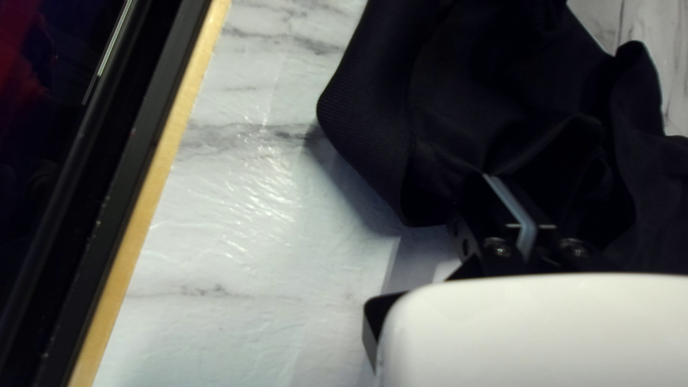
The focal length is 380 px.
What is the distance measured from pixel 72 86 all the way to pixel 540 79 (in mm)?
238

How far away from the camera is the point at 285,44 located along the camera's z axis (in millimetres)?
166

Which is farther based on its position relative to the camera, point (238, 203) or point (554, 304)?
point (238, 203)

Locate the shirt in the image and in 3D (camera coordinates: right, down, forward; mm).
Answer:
(495, 86), at (94, -63, 219)

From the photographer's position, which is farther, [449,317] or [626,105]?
[626,105]

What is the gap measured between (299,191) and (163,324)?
7.6 cm

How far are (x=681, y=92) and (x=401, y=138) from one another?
0.44m

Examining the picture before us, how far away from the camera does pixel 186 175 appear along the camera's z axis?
5.73 inches

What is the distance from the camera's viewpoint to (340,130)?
16.0 cm

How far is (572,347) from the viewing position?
0.216ft

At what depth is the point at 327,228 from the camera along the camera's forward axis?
0.589ft

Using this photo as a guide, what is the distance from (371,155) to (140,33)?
0.10 metres

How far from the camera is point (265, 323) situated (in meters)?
0.16

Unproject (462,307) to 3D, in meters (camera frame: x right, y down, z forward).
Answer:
(0.026, 0.022, 0.074)

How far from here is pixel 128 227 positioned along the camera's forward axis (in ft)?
0.45

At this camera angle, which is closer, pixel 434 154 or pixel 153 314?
pixel 153 314

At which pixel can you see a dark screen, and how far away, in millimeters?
(42, 144), 123 millimeters

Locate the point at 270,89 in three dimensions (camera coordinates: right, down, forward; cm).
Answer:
(-2.7, -4.6, 16.3)

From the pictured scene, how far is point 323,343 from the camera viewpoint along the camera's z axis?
0.18 meters
